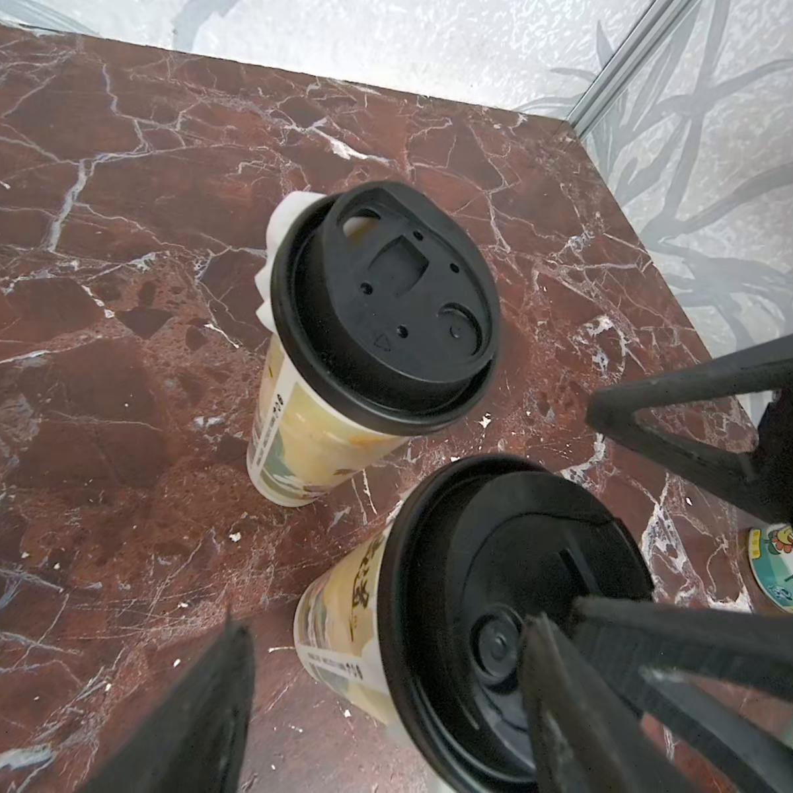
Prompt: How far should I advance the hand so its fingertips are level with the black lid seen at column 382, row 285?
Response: 3.4 in.

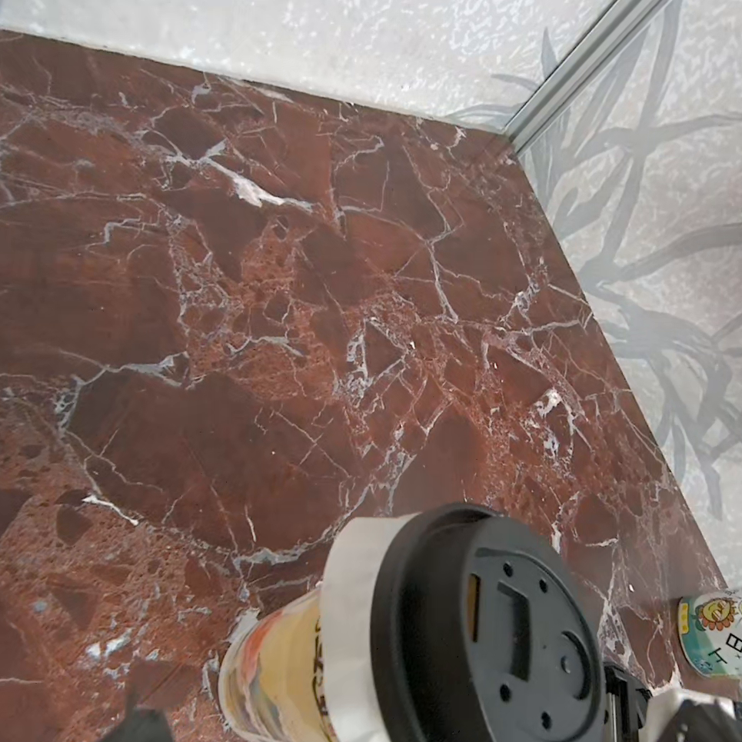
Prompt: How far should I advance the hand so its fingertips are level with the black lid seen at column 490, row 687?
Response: 0.9 in.

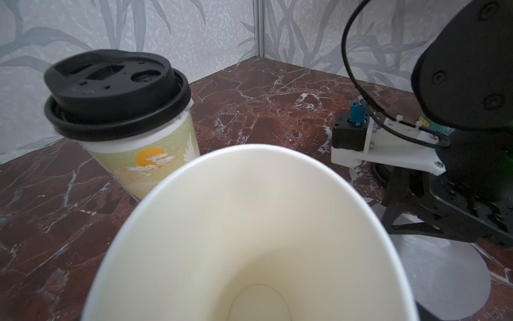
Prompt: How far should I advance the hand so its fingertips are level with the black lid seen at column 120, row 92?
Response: 1.8 in.

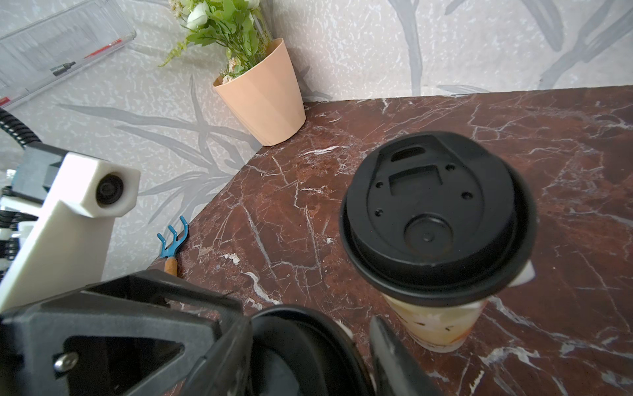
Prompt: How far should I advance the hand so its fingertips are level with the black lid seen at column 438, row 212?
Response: 1.0 in.

